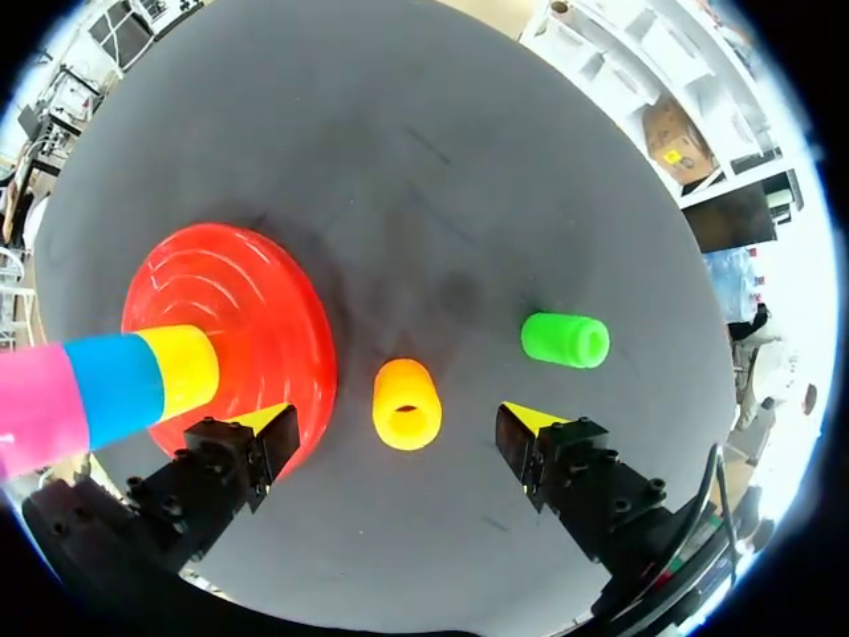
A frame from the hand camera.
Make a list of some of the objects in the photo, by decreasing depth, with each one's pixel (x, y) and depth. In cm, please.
- red round plastic base: [268, 329], 12.8 cm
- green plastic cylinder: [569, 340], 11.0 cm
- yellow plastic ring: [406, 405], 10.7 cm
- yellow plastic ring: [186, 358], 10.6 cm

